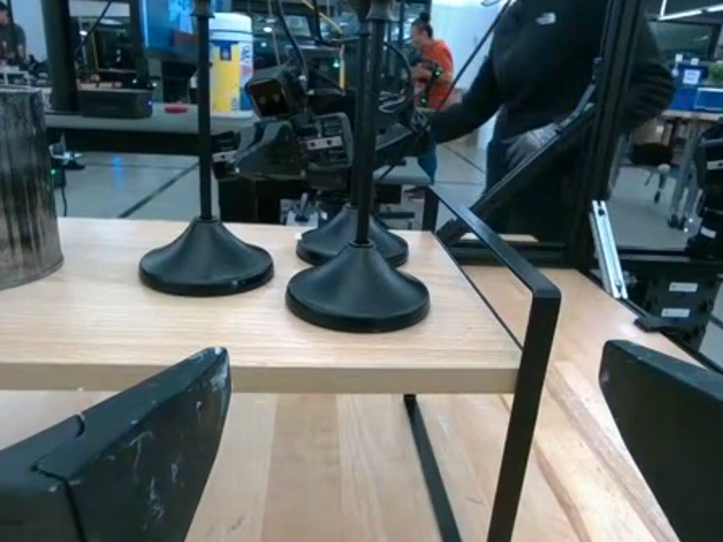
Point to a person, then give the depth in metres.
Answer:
(553, 88), 0.846 metres

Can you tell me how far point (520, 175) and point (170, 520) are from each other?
74.2 centimetres

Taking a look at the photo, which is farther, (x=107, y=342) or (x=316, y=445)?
(x=316, y=445)

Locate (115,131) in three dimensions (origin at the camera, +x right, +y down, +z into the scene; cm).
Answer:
(-50.6, -28.6, 107.3)

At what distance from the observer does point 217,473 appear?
342 mm

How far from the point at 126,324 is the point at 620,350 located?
184 mm

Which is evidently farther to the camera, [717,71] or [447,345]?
[717,71]

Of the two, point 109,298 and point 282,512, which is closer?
point 109,298

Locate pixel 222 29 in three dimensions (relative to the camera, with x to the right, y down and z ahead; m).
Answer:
(-0.298, -0.516, 1.117)

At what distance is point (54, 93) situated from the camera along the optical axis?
42.30 inches

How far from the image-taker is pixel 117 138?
1.080 meters

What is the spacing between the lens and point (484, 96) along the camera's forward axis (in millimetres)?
973

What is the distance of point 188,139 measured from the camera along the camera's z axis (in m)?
1.077

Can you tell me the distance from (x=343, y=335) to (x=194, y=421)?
0.418 ft

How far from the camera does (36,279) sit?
0.823 ft

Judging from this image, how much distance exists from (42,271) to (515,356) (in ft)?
0.738

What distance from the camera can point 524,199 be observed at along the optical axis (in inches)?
34.50

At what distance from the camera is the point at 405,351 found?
207mm
